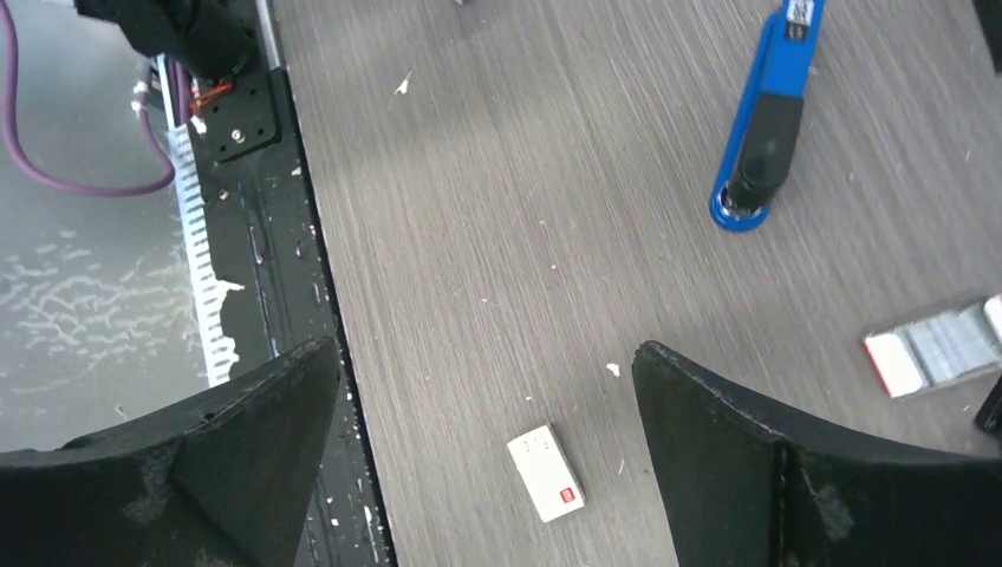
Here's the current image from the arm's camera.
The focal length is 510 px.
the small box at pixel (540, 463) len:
0.06 m
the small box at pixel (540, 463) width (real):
0.03 m
